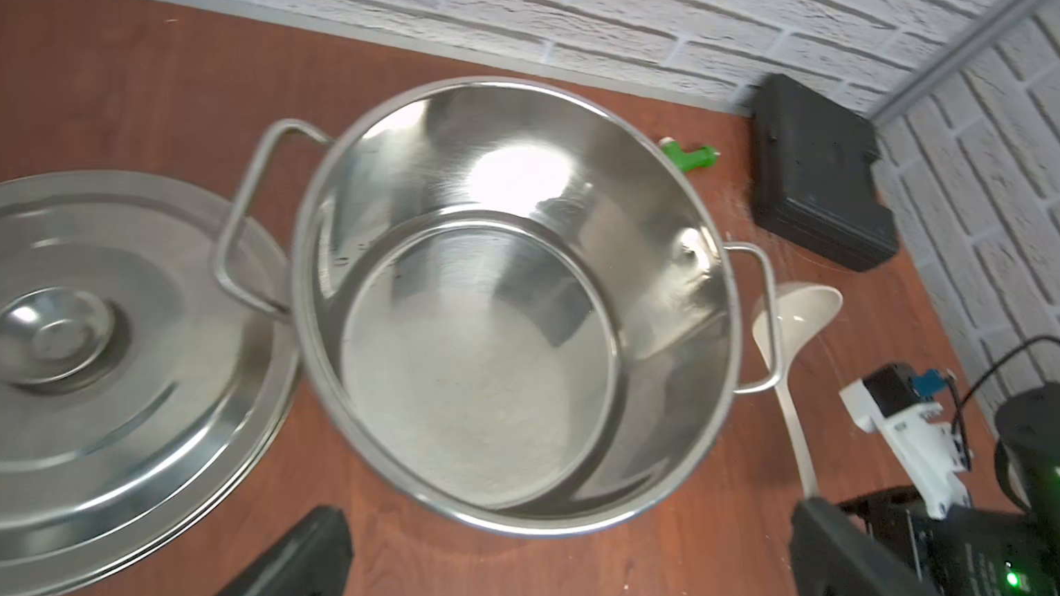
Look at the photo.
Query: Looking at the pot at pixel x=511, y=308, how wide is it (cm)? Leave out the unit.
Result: 25.9
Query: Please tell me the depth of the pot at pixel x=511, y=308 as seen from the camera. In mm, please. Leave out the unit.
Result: 420
